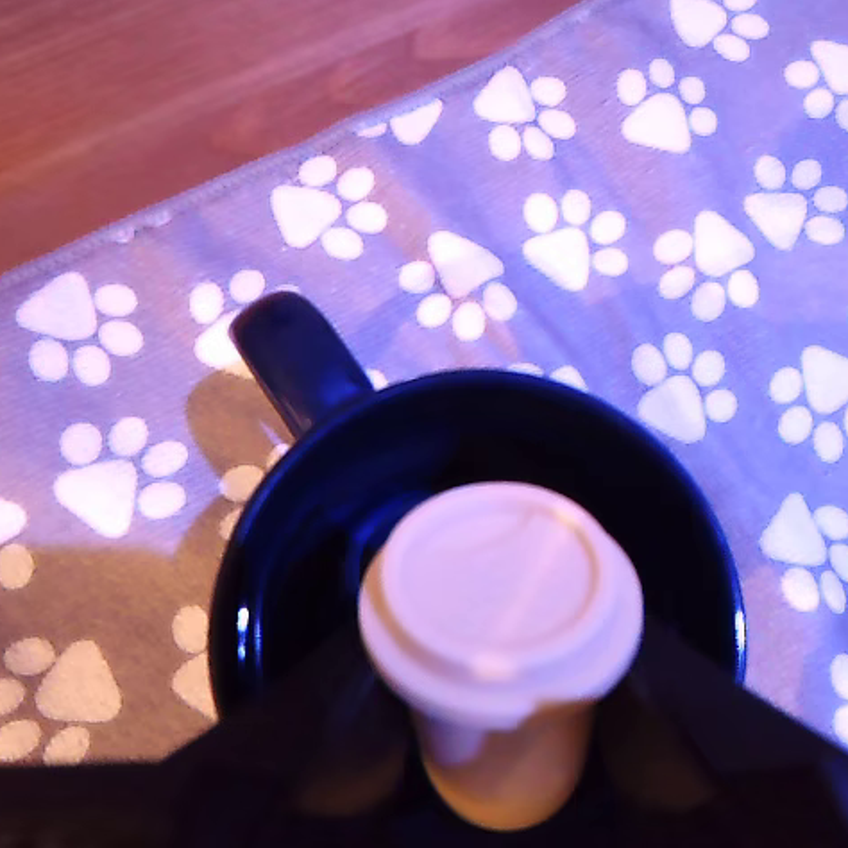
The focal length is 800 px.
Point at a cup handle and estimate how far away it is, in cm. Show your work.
Position in the image: (290, 347)
Endpoints: (258, 382), (335, 333)
Size in the image = √((335 - 258)² + (382 - 333)²) = 91 px
Real size ≈ 1.6 cm
Distance from the camera = focal length · real size / size in the image = 800 · 1.6 / 91 = 14.1 cm
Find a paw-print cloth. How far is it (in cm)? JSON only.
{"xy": [732, 212], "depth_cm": 25.1}
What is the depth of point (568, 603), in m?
0.095
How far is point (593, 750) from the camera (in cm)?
11.2
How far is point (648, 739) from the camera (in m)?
0.091
